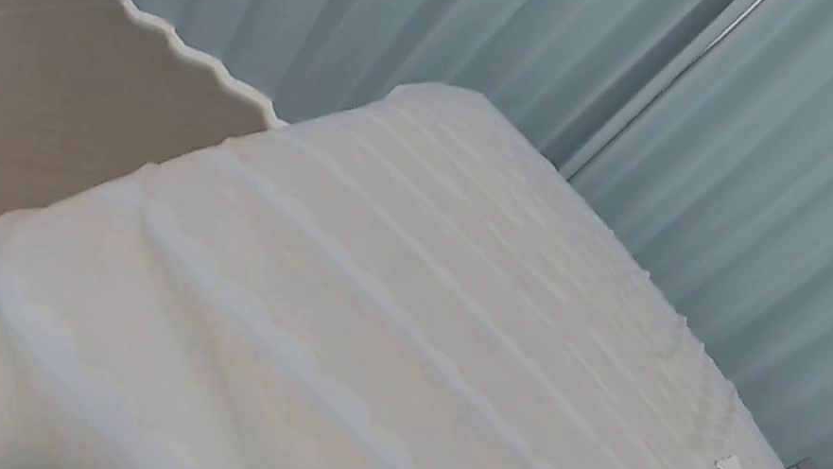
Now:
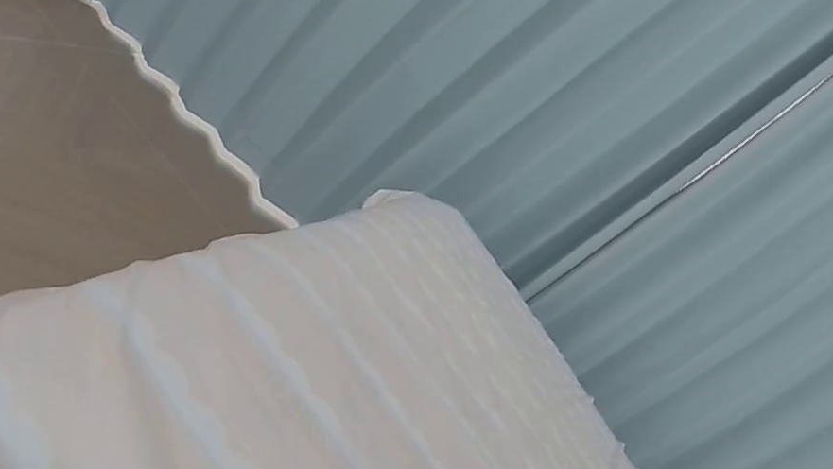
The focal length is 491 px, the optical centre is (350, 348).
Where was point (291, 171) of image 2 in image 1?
[303, 87]
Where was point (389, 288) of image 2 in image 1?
[421, 167]
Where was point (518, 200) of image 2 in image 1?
[542, 79]
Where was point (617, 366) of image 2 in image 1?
[669, 239]
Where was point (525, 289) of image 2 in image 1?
[564, 166]
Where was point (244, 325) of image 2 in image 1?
[271, 206]
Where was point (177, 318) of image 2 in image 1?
[198, 203]
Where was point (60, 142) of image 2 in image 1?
[63, 101]
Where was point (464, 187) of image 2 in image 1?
[484, 73]
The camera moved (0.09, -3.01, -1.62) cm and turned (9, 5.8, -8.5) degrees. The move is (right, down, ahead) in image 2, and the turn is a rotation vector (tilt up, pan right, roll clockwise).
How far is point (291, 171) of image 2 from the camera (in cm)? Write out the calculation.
Match in image 1: (303, 87)
Lens distortion: too large to triangulate
Estimated depth ~ 131.1 cm
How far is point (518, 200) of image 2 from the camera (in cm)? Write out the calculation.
Match in image 1: (542, 79)
Lens distortion: too large to triangulate
Estimated depth ~ 113.8 cm
